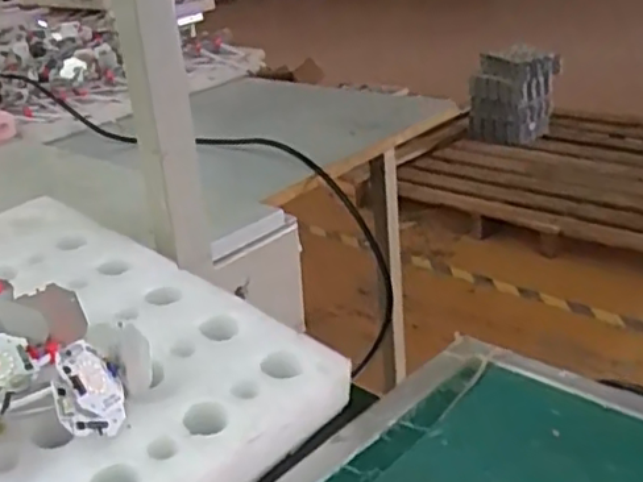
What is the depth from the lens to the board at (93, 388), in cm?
46.1
